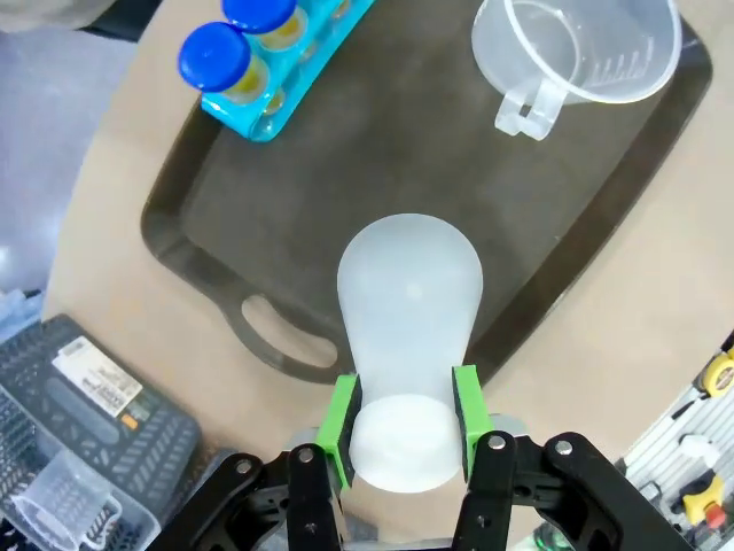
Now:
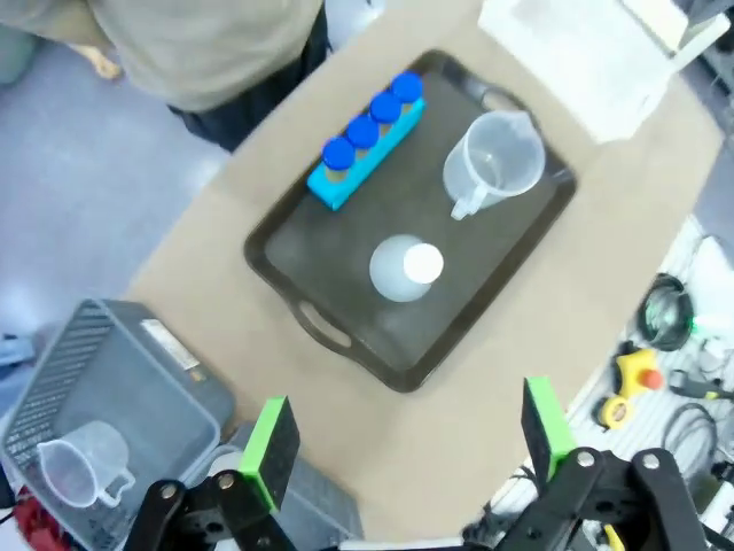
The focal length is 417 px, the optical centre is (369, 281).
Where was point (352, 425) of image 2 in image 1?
hidden
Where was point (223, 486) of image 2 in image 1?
on the gripper
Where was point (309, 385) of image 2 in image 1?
[288, 406]
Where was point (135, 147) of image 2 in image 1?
[121, 60]
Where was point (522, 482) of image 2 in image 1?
hidden
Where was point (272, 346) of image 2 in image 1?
[226, 359]
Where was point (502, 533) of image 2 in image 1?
hidden
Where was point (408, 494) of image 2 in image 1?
[442, 519]
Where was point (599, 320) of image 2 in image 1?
[728, 287]
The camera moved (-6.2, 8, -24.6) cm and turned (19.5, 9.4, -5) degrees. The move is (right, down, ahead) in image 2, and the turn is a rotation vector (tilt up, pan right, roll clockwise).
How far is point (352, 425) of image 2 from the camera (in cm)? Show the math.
In image 1: hidden, so can't triangulate
Depth by eye ≈ 53.7 cm
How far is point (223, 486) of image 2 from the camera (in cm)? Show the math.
In image 1: it moves with the camera, so can't triangulate
Depth by eye ≈ 10.2 cm
